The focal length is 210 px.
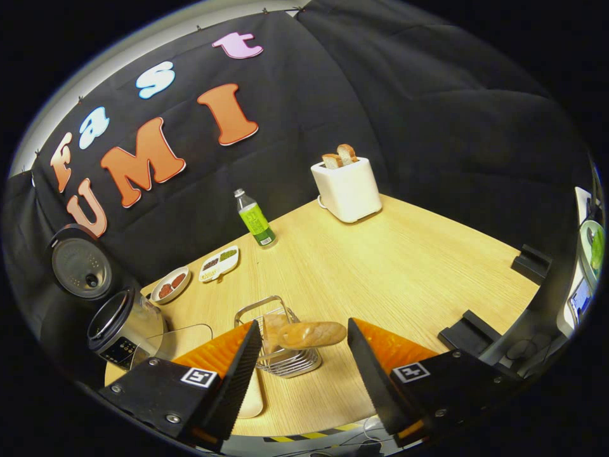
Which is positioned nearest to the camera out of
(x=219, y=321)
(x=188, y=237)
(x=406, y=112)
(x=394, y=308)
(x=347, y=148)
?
(x=394, y=308)

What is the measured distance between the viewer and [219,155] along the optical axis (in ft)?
2.25

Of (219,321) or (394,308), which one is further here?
(219,321)

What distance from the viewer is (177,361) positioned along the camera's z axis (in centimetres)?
6.8

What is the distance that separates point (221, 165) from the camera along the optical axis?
702 mm

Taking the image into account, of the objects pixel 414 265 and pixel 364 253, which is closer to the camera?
pixel 414 265

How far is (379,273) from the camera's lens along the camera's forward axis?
32.6cm

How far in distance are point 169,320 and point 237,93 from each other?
921mm

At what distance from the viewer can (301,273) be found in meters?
0.43

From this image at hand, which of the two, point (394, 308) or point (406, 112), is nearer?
point (394, 308)

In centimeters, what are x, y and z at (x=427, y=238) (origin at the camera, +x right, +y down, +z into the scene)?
(24.3, 2.1, 34.6)

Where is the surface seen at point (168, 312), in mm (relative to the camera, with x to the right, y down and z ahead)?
(-423, 295, 473)

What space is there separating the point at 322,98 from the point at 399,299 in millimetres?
838

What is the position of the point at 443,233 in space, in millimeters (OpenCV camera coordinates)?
(277, 10, 334)

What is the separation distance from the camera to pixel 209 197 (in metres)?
0.74

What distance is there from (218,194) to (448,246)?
77.4 cm

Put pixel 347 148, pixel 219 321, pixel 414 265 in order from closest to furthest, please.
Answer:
pixel 414 265 < pixel 219 321 < pixel 347 148

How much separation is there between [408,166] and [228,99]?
31.00 inches

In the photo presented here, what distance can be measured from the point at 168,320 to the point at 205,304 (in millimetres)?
156

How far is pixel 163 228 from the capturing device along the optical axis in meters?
0.72

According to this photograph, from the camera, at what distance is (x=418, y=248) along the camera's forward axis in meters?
0.34

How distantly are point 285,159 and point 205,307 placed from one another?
650 millimetres

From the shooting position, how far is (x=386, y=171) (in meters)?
0.87
